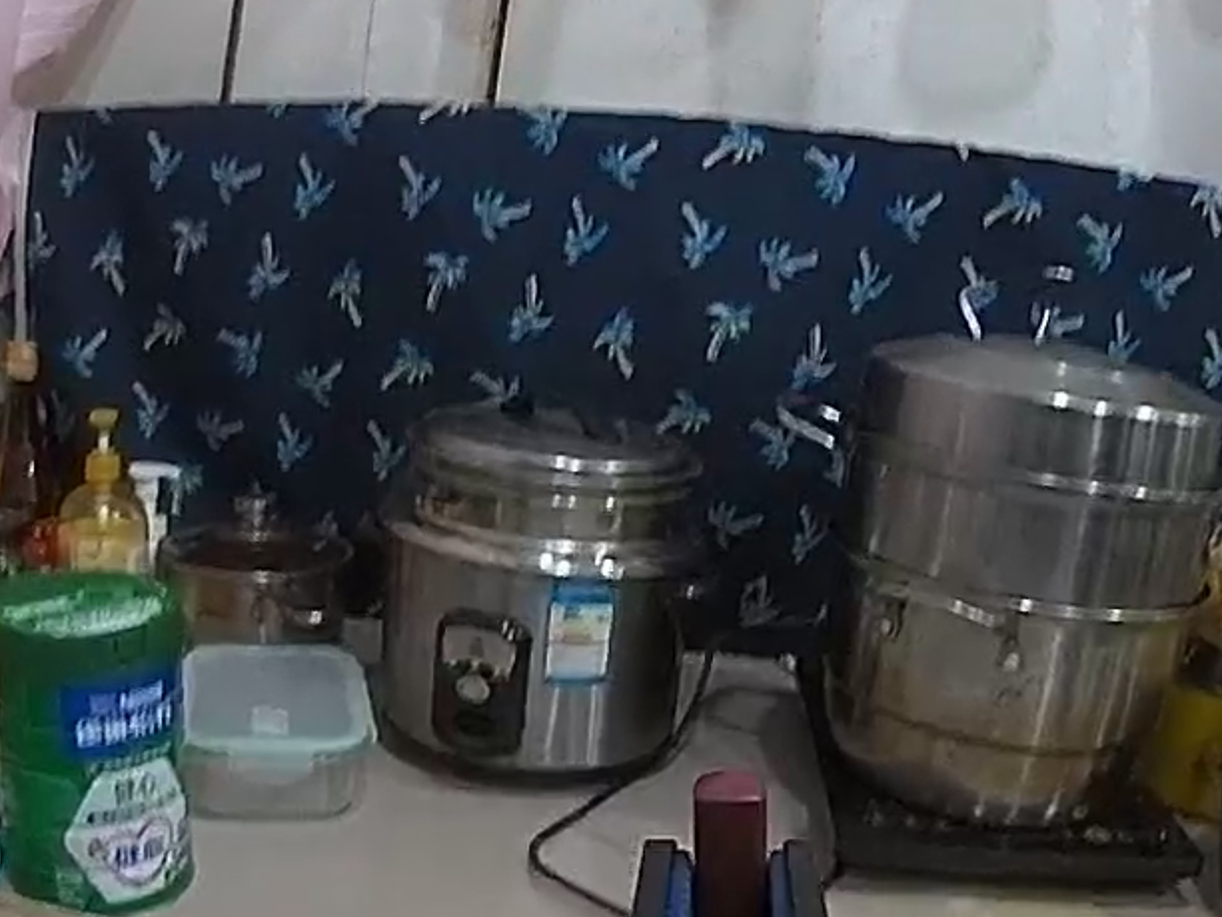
Q1. quick one: does the steel steamer pot seen at 1029,494 move right or left to get to the blue spotted cloth seen at 276,286?
A. left
B. right
A1. A

Q2. Considering only the image's vertical axis, to reach the steel steamer pot seen at 1029,494, which way does the blue spotted cloth seen at 276,286 need to move?
A. down
B. up
A2. A

Q3. In this gripper camera view, is the steel steamer pot seen at 1029,494 narrow enough to fit between fingers that open to 50 cm?
A. Yes
B. No
A3. A

